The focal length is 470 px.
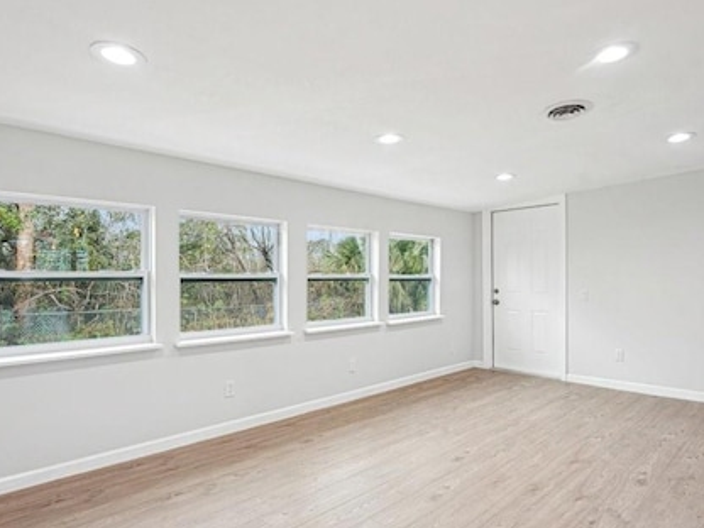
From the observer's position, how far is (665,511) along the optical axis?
2383 millimetres

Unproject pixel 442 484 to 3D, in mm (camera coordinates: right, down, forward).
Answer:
(554, 1339, 2811)

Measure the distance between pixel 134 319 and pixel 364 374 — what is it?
2327mm

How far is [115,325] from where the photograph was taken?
3.50 metres

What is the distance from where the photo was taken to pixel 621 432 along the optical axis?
142 inches

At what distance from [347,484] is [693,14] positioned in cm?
287

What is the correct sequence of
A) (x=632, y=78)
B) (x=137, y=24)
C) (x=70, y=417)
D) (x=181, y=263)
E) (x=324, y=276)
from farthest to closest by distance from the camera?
1. (x=324, y=276)
2. (x=181, y=263)
3. (x=70, y=417)
4. (x=632, y=78)
5. (x=137, y=24)

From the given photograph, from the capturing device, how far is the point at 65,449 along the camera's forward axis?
314cm

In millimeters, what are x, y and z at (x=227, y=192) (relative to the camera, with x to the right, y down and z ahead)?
(-1001, -584, 3978)

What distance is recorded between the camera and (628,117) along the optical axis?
9.28ft

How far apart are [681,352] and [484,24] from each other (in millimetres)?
4246

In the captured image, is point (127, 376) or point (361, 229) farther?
point (361, 229)

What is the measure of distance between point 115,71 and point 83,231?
4.84ft

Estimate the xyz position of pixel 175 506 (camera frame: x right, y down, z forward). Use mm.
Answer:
(-969, 1347, 2677)

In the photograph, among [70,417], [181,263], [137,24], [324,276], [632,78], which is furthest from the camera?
[324,276]

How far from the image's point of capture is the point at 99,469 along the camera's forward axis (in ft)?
10.5

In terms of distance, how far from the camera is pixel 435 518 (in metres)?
2.42

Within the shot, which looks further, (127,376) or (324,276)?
(324,276)

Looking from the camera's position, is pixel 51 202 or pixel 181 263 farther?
pixel 181 263

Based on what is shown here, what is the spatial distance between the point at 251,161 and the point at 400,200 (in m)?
2.12

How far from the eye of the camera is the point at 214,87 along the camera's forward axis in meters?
2.45

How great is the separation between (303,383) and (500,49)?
332 cm

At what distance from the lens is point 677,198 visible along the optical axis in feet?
14.8
